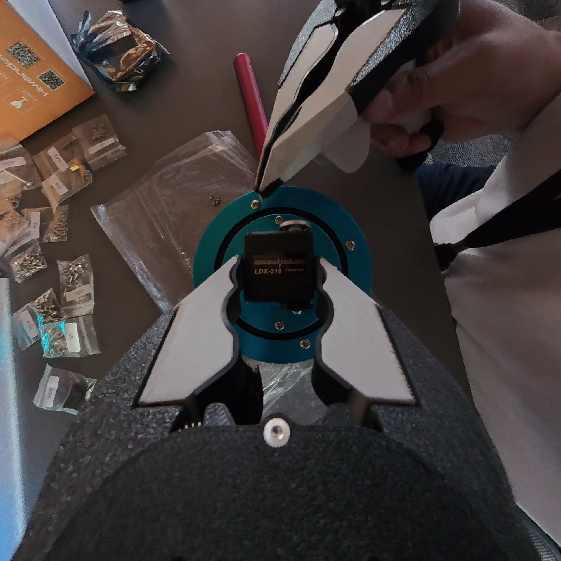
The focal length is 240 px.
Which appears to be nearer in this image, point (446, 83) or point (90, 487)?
point (90, 487)

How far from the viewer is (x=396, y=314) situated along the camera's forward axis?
0.723 feet

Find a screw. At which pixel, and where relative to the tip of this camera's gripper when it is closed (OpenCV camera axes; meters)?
[255,204], offset (-0.017, -0.038, 0.008)

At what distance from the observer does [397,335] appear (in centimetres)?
8.1

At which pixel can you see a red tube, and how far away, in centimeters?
[249, 97], 24.0 centimeters

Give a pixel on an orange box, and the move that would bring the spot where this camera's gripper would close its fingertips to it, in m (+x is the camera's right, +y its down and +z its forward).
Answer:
(30, 76), offset (-0.246, -0.187, 0.079)

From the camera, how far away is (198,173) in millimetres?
253

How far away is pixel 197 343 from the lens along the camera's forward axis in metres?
0.08

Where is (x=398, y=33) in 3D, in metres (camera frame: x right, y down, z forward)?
(0.051, -0.107, 0.102)

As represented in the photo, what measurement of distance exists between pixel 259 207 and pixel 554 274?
201 mm

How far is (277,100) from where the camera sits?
14.4 centimetres

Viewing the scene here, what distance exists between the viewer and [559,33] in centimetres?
14.0

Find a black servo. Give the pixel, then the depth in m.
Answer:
(278, 273), 0.134 m

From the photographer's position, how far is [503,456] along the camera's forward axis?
19.4 centimetres

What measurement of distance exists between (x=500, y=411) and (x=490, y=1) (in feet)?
0.90

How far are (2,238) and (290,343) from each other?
1.127ft

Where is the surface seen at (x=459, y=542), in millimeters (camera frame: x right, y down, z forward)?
(29, 42, 38)

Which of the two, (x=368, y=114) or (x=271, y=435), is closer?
(x=271, y=435)

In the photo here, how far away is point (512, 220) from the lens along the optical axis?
168 millimetres

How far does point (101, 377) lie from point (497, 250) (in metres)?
0.38

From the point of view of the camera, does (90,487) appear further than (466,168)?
No
